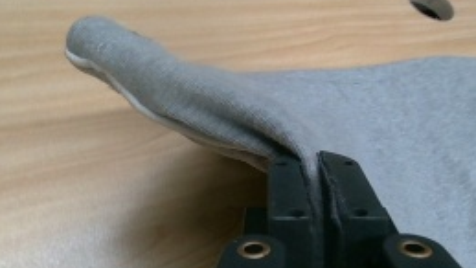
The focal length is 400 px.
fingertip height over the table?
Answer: The drop is 102 mm.
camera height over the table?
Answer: The camera is at 196 mm.
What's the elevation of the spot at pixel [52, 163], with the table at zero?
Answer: Its height is 0 mm.
